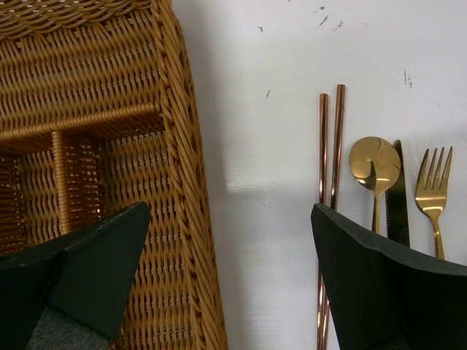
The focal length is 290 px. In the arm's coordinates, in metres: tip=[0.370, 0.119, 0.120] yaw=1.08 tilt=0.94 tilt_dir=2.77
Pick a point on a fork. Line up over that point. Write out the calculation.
Fork: pixel (432, 186)
Where the gripper would land: (252, 202)
Offset right in the picture ≈ 0.146 m
Offset up in the picture ≈ 0.015 m
Picture right, in the arm's axes = (cos(yaw), sin(yaw)) = (cos(1.08), sin(1.08)) = (0.471, 0.882)
Picture up, in the arm's axes = (-sin(yaw), cos(yaw)) = (-0.882, 0.471)
Move = offset right · picture right + offset up · picture up = 0.146 · (0.471, 0.882) + 0.015 · (-0.882, 0.471) = (0.056, 0.136) m
Goal = tip + move = (0.370, 0.119) + (0.056, 0.136) = (0.426, 0.255) m
Distance to move = √(0.056² + 0.136²) = 0.147 m
Lined up already (within 0.02 m)? 0.147 ≥ 0.02, so no
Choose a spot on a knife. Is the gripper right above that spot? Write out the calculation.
Knife: pixel (396, 196)
Where the gripper would land: (252, 202)
Offset right in the picture ≈ 0.119 m
Offset up in the picture ≈ 0.006 m
Picture right, in the arm's axes = (cos(yaw), sin(yaw)) = (cos(1.08), sin(1.08)) = (0.471, 0.882)
Picture up, in the arm's axes = (-sin(yaw), cos(yaw)) = (-0.882, 0.471)
Move = offset right · picture right + offset up · picture up = 0.119 · (0.471, 0.882) + 0.006 · (-0.882, 0.471) = (0.051, 0.108) m
Goal = tip + move = (0.370, 0.119) + (0.051, 0.108) = (0.421, 0.227) m
Distance to move = √(0.051² + 0.108²) = 0.119 m
Lined up (within 0.02 m)? 0.119 ≥ 0.02, so no
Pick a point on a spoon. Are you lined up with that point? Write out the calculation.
Spoon: pixel (373, 158)
Where the gripper would land: (252, 202)
Offset right in the picture ≈ 0.101 m
Offset up in the picture ≈ 0.037 m
Picture right, in the arm's axes = (cos(yaw), sin(yaw)) = (cos(1.08), sin(1.08)) = (0.471, 0.882)
Picture up, in the arm's axes = (-sin(yaw), cos(yaw)) = (-0.882, 0.471)
Move = offset right · picture right + offset up · picture up = 0.101 · (0.471, 0.882) + 0.037 · (-0.882, 0.471) = (0.015, 0.107) m
Goal = tip + move = (0.370, 0.119) + (0.015, 0.107) = (0.385, 0.226) m
Distance to move = √(0.015² + 0.107²) = 0.108 m
Lined up (within 0.02 m)? 0.108 ≥ 0.02, so no
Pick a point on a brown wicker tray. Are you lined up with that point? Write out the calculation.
Brown wicker tray: pixel (99, 127)
Where the gripper would land: (252, 202)
Offset right in the picture ≈ -0.115 m
Offset up in the picture ≈ 0.059 m
Picture right, in the arm's axes = (cos(yaw), sin(yaw)) = (cos(1.08), sin(1.08)) = (0.471, 0.882)
Picture up, in the arm's axes = (-sin(yaw), cos(yaw)) = (-0.882, 0.471)
Move = offset right · picture right + offset up · picture up = -0.115 · (0.471, 0.882) + 0.059 · (-0.882, 0.471) = (-0.106, -0.074) m
Goal = tip + move = (0.370, 0.119) + (-0.106, -0.074) = (0.264, 0.045) m
Distance to move = √((-0.106)² + (-0.074)²) = 0.129 m
Lined up (within 0.02 m)? 0.129 ≥ 0.02, so no
